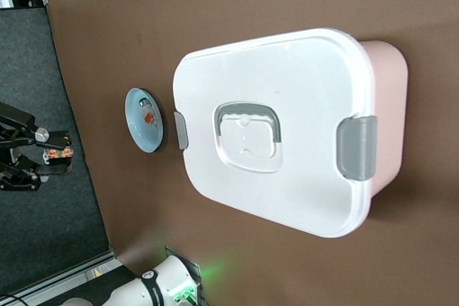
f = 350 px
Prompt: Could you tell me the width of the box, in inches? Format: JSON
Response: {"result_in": 9.4}

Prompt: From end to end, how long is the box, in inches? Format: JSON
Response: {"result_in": 13.1}

